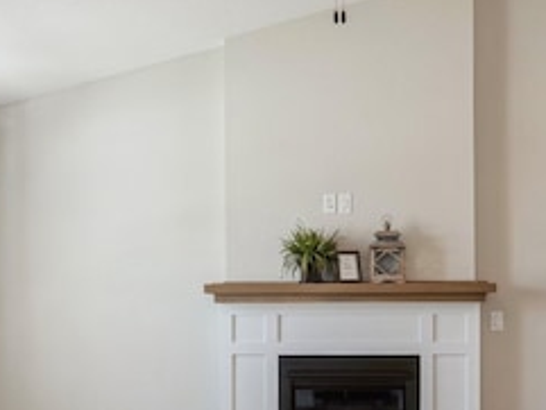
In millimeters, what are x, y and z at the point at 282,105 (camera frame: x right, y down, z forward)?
(65, -629, 4914)

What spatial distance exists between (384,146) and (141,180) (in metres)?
1.63

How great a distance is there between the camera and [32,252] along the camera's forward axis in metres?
5.07

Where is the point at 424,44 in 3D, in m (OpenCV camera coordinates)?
(0.98, -1.01, 4.87)

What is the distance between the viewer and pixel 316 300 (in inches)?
181

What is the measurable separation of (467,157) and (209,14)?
71.6 inches

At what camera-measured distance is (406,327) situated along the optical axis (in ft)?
15.0

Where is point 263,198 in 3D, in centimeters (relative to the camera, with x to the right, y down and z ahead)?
(-5, -3, 484)

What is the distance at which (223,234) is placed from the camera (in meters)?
4.94

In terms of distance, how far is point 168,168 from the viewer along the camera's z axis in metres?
5.07

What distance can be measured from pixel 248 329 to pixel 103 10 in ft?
6.70

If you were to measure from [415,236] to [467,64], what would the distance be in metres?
1.15

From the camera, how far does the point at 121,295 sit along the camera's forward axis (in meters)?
4.97

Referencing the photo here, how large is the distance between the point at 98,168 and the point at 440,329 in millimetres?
2510

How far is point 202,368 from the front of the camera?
4.84m

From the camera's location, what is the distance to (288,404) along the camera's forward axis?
4563 mm

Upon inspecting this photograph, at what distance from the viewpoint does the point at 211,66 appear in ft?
16.8

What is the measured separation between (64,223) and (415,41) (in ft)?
8.56
